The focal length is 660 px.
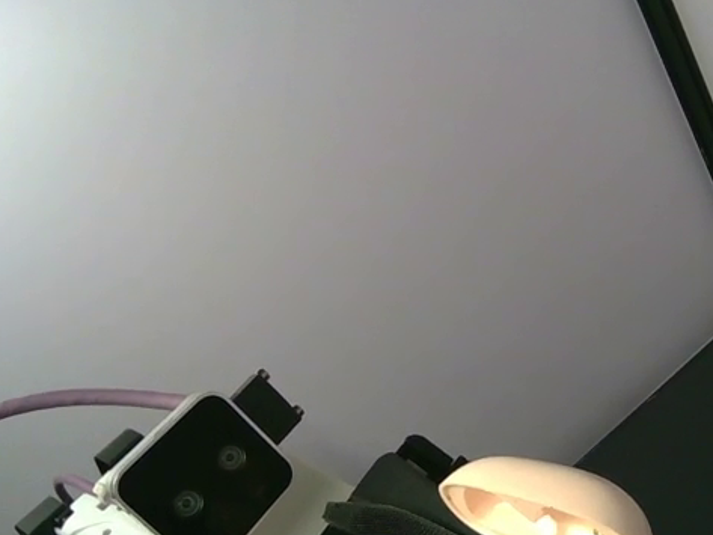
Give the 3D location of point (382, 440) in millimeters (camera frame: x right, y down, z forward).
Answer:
(32, 207, 774)

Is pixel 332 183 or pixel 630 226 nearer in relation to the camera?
pixel 332 183

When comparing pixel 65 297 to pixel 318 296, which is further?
pixel 318 296

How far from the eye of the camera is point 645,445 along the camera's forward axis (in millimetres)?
749

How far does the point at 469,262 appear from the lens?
2.560ft

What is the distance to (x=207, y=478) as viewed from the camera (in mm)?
205

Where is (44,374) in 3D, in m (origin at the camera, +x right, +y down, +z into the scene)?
(-0.300, 0.106, 0.685)

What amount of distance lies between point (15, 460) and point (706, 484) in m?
0.71

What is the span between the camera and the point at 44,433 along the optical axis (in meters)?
0.69

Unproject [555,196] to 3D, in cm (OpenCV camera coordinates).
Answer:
(25.2, -9.0, 80.2)

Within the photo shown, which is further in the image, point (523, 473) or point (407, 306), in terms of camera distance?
point (407, 306)

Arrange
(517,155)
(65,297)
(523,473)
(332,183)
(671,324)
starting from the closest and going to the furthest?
(523,473)
(65,297)
(332,183)
(517,155)
(671,324)

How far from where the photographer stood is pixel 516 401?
81.2 centimetres

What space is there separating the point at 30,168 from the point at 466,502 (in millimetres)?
626

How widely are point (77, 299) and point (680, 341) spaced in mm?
757

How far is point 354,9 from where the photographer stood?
72.0 cm

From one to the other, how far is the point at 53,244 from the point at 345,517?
570 millimetres

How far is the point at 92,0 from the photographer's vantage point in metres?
0.66

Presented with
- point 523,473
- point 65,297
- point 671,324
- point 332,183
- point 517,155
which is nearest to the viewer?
point 523,473

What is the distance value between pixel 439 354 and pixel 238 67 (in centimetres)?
38.6

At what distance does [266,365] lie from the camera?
73.4cm

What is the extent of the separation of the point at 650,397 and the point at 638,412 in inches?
1.23

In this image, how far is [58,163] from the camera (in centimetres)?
66.8
